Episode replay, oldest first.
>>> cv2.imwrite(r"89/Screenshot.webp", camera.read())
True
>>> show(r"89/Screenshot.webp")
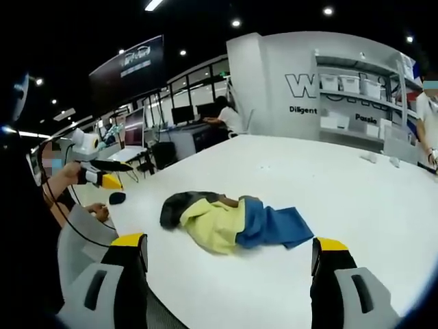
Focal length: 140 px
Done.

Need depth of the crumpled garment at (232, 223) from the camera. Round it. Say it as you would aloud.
Twenty-eight centimetres.

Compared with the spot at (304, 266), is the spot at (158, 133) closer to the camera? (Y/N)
N.

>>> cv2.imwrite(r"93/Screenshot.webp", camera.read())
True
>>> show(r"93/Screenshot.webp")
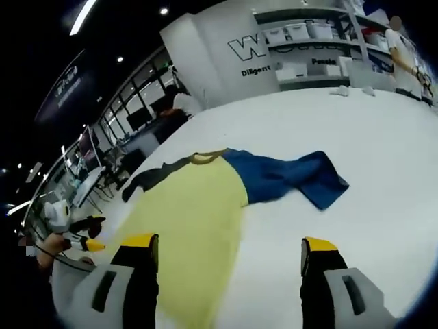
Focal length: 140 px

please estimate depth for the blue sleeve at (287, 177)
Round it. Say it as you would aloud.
Twenty-three centimetres.

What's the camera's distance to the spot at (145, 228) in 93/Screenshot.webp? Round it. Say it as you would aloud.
Thirty centimetres.

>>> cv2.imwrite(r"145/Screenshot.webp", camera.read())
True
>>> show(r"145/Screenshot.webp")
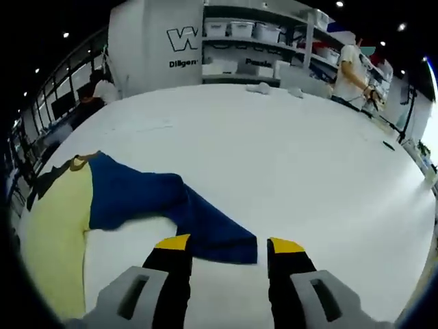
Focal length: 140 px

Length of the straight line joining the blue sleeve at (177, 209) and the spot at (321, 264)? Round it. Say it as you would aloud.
Eighteen centimetres.

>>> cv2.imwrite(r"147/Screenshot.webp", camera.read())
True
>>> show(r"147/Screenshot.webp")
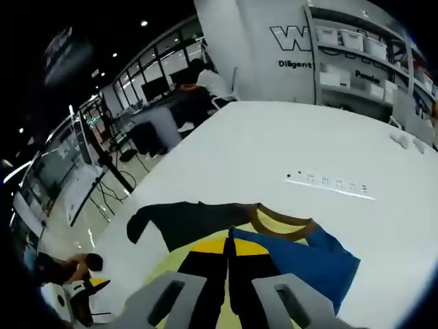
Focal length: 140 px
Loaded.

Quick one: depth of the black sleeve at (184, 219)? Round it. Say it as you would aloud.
Thirty-two centimetres.

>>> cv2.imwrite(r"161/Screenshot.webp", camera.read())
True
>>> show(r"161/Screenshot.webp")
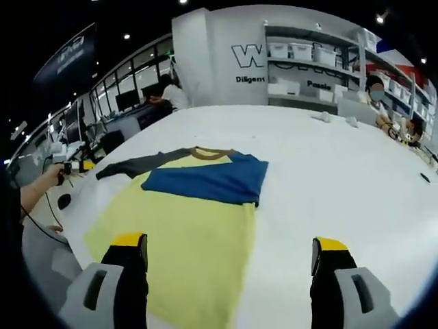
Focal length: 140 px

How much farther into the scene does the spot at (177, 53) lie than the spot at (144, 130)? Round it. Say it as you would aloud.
One hundred five centimetres.

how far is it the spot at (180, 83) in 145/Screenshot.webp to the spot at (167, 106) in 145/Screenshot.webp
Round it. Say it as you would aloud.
Two hundred eleven centimetres.

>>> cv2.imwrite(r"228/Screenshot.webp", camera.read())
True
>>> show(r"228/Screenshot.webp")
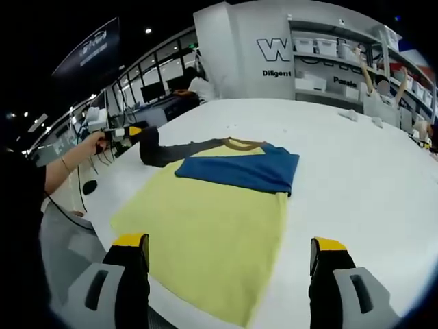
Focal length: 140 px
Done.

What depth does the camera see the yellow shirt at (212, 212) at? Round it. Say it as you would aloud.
Twenty-six centimetres.

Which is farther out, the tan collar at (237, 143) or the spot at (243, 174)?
The tan collar at (237, 143).

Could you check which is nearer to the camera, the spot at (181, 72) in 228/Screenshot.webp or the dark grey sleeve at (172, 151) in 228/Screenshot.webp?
The dark grey sleeve at (172, 151) in 228/Screenshot.webp.

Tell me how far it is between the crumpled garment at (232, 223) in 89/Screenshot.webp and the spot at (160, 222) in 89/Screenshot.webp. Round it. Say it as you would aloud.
Twenty-one centimetres.

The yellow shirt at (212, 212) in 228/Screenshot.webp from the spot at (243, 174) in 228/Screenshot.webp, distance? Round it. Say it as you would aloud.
Eleven centimetres.

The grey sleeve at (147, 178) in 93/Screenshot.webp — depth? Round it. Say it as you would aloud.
Forty-seven centimetres.

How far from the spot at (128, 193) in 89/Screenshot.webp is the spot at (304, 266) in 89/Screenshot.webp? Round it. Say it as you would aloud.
Sixty-nine centimetres.

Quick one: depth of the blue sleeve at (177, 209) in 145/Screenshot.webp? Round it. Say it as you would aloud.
Sixteen centimetres.

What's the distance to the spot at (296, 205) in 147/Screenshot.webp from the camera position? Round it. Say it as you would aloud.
Twenty-nine centimetres.

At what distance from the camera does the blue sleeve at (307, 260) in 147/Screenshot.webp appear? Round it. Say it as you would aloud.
Nineteen centimetres.

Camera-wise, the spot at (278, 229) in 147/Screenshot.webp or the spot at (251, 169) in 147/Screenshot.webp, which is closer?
The spot at (278, 229) in 147/Screenshot.webp.

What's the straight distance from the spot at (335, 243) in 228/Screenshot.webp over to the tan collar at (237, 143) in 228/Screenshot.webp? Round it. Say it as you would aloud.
Forty centimetres.

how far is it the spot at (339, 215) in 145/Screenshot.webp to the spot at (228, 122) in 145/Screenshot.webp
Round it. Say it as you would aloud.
Thirty-two centimetres.

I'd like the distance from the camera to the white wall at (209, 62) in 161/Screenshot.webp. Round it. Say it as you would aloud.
One hundred ninety-three centimetres.

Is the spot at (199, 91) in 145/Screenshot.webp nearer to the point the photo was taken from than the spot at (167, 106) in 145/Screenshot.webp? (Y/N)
N.

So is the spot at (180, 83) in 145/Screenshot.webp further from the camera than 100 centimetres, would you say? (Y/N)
Y.

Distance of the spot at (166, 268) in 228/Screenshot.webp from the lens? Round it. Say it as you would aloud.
Eighteen centimetres.

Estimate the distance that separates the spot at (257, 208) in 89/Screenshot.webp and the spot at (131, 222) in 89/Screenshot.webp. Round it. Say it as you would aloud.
Thirty-nine centimetres.

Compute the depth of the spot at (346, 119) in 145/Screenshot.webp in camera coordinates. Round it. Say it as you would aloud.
Fifty-three centimetres.

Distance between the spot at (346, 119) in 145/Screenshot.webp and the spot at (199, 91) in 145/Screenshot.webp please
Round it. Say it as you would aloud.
Seventy-nine centimetres.

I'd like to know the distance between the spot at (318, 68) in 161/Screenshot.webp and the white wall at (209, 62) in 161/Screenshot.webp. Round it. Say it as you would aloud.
One hundred ninety-one centimetres.

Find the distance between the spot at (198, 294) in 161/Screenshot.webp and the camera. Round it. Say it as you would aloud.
Fourteen centimetres.

